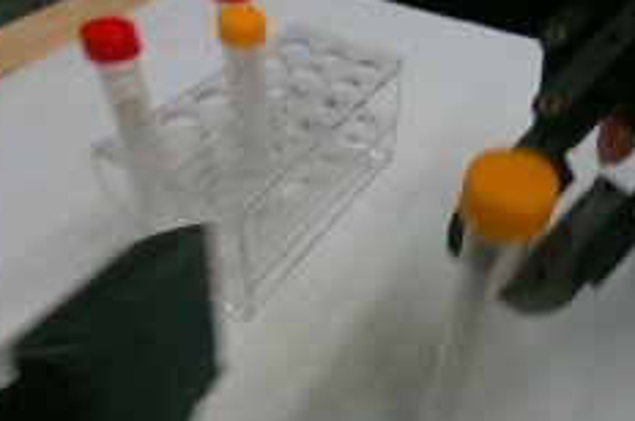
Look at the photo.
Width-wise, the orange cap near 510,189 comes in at 0.021 meters.
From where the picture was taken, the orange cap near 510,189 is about 0.130 meters away.
